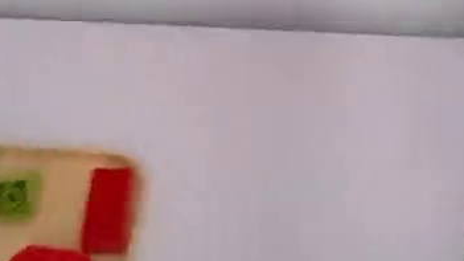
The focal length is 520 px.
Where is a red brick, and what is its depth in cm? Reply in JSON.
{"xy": [107, 209], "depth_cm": 39.8}
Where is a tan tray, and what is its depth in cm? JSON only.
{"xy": [36, 154], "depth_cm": 45.5}
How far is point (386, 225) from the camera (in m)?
0.413
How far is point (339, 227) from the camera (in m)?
0.413
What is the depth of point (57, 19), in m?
0.615
